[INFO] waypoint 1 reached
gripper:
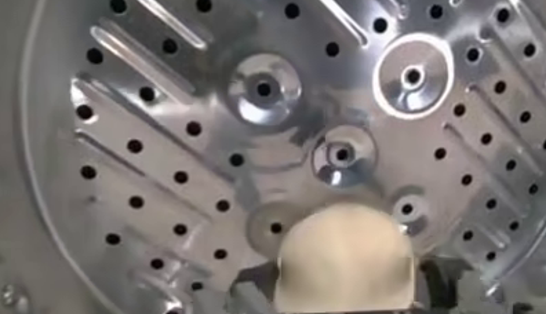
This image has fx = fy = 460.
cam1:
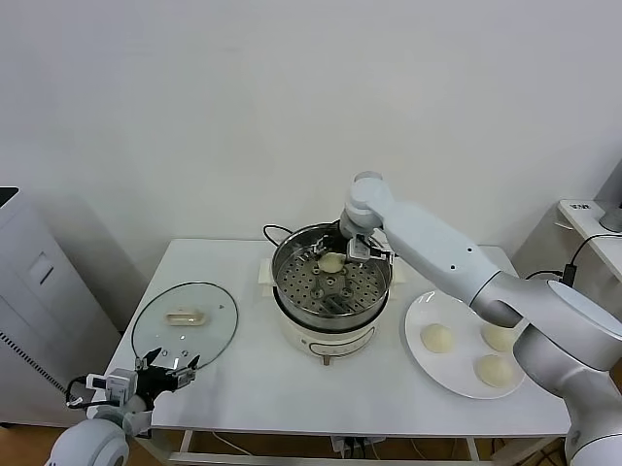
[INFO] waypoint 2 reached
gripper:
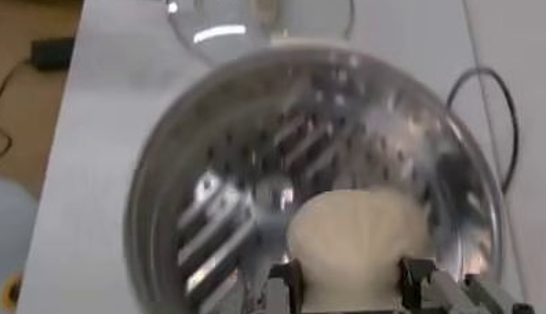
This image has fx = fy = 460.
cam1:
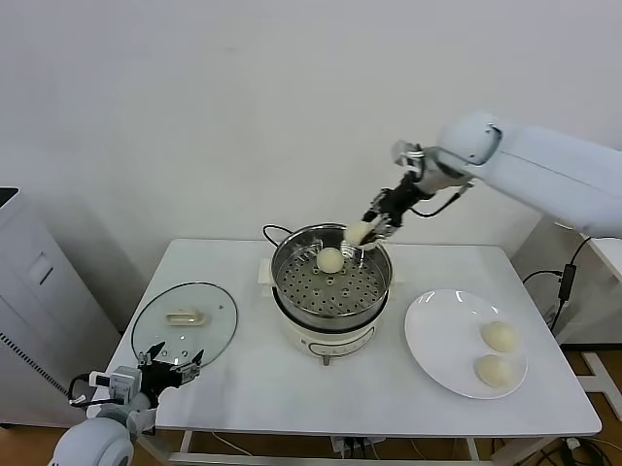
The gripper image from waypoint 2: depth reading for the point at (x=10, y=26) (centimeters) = 152.8
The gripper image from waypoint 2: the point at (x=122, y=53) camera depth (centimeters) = 66.3
